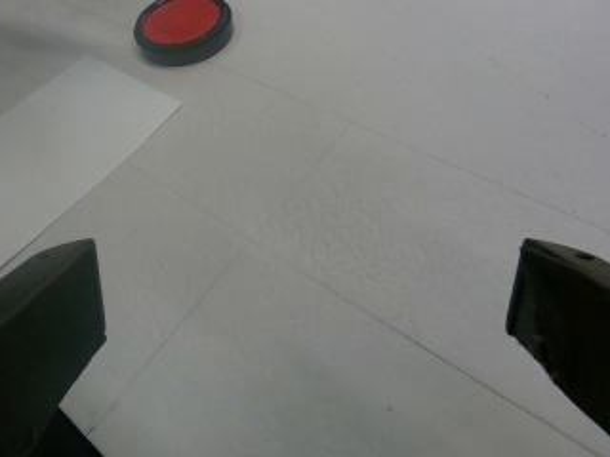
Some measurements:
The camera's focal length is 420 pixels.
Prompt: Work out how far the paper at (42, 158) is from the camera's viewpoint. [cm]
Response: Seen from the camera, the paper at (42, 158) lies at a depth of 23.4 centimetres.

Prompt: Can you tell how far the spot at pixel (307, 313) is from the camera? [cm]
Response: The range from the camera to the spot at pixel (307, 313) is 18.1 centimetres.

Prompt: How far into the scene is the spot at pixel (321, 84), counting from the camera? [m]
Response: The depth of the spot at pixel (321, 84) is 0.254 metres.

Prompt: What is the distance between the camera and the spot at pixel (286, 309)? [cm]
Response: The distance from the camera to the spot at pixel (286, 309) is 18.2 centimetres.

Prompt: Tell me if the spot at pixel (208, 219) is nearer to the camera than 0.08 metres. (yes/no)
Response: no

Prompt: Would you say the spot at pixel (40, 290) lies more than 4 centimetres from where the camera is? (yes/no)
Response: yes

